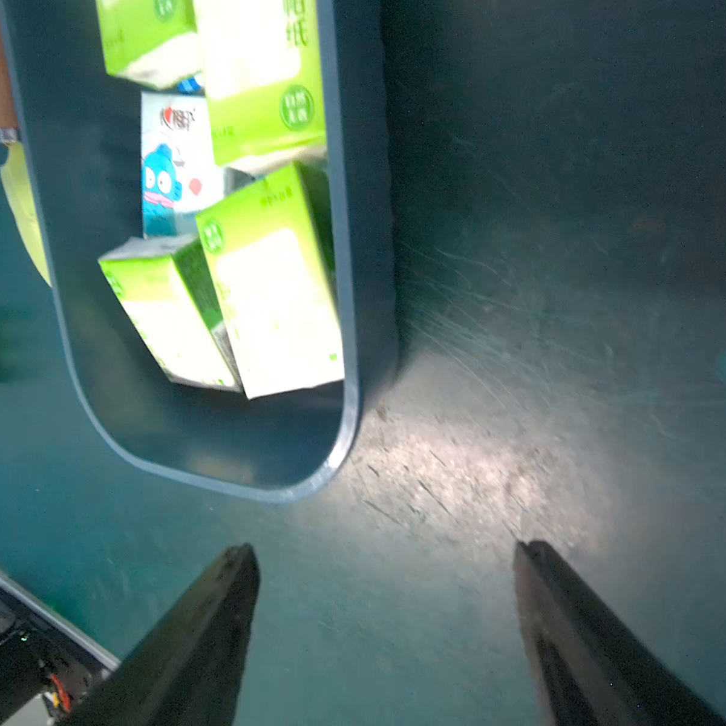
Query: Horizontal and vertical move so the jaws point at the box at column 264, row 230? Answer in a sentence.
Result: The end effector points straight at the box at column 264, row 230 after shifting 45 millimetres to the left and 59 millimetres up.
Query: Does the green pack at column 152, row 46 appear on the left or right relative to the tool tip? Answer in a sentence.
Result: The side of the gripper that the green pack at column 152, row 46 is on is the left.
Query: depth of the green pack at column 152, row 46
Answer in a sentence.
Result: Seen from the camera, the green pack at column 152, row 46 lies at a depth of 154 millimetres.
Query: Along the approach vector, what's the offset from the TCP to the box at column 264, row 230? Answer in a sentence.
Result: Looking down the gripper's axis, the fingertips are behind the box at column 264, row 230 by 87 millimetres.
